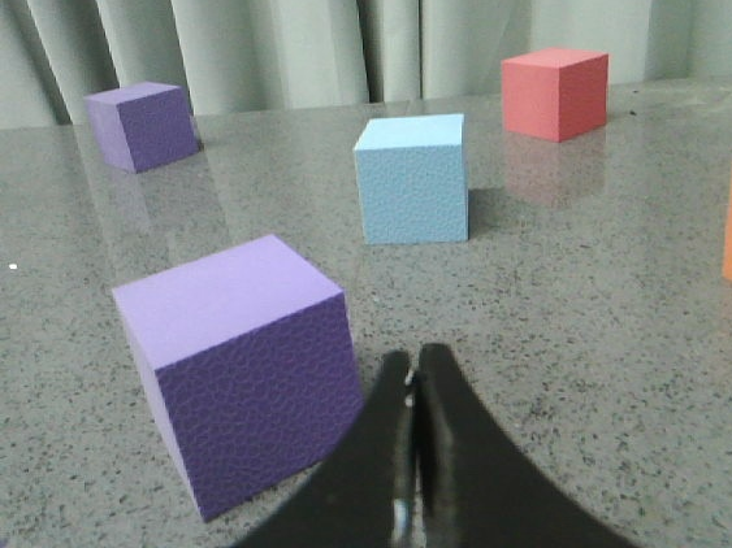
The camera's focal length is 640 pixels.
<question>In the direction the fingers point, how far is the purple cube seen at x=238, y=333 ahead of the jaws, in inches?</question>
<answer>2.7 inches</answer>
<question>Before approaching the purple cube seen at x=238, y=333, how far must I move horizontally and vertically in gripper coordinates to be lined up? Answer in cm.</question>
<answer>left: 5.5 centimeters; down: 2.8 centimeters</answer>
